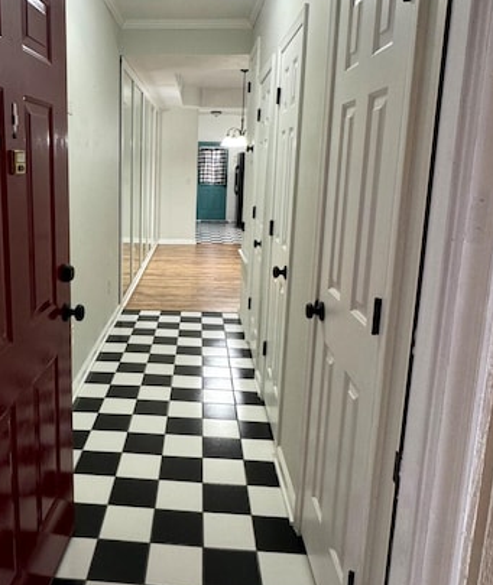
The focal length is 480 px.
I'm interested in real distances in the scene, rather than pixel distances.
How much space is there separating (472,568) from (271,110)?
266 cm

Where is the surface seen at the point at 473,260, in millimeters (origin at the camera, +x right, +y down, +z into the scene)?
(286, -48, 690)

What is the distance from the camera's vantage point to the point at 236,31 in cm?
425

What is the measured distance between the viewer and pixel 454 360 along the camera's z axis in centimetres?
73

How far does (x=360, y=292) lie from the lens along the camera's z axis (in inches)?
52.4

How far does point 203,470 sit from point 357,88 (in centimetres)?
180

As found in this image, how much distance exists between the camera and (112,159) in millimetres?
3844

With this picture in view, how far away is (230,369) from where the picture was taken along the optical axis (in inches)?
140

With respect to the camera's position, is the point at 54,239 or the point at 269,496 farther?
the point at 269,496

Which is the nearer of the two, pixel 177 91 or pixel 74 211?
pixel 74 211

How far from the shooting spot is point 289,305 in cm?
225

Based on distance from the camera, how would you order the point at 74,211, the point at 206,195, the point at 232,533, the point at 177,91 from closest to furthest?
the point at 232,533
the point at 74,211
the point at 177,91
the point at 206,195

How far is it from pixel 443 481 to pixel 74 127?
2547 millimetres

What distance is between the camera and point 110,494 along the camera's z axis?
210 centimetres

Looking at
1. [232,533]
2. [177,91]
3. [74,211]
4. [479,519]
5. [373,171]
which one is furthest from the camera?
[177,91]

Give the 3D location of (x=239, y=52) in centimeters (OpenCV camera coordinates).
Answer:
(-9, -225, 432)

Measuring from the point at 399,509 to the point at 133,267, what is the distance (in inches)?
198

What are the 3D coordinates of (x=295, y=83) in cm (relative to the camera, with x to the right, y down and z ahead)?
(21, -97, 218)

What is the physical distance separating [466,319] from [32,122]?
46.1 inches

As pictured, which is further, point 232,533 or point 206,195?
point 206,195

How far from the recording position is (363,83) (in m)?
1.30

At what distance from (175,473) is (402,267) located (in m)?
1.66

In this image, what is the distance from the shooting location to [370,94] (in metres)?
1.25
